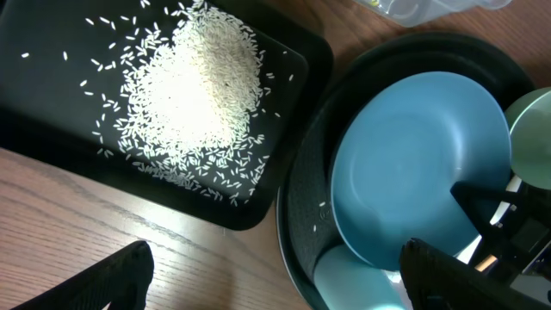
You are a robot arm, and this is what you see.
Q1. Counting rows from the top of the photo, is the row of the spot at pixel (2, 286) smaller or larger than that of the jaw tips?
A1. Larger

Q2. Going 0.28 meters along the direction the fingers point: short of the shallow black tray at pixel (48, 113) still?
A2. No

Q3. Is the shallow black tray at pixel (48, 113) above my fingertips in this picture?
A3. Yes

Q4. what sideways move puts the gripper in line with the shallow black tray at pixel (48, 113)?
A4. 19.5 centimeters to the left

